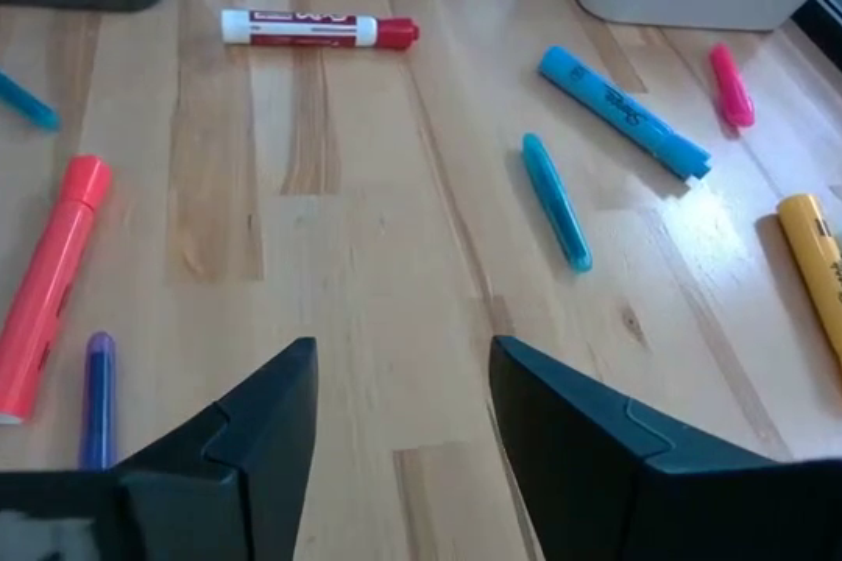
end effector to the small purple marker at (x=97, y=396) axial ... 6.5 centimetres
end effector to the coral marker at (x=33, y=296) axial ... 8.5 centimetres
offset from gripper axis to the small purple marker at (x=97, y=396) ... 11.0 centimetres left / 5.3 centimetres down
the coral marker at (x=33, y=296) left/right of gripper ... left
